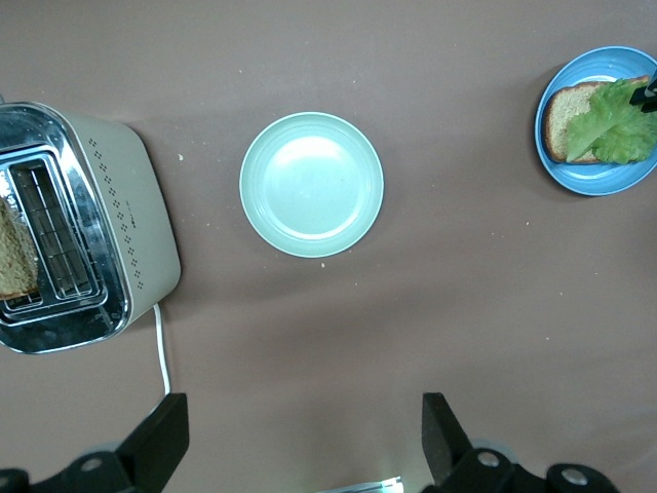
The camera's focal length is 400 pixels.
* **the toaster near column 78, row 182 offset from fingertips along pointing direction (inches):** 9
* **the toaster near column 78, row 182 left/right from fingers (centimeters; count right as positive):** -24
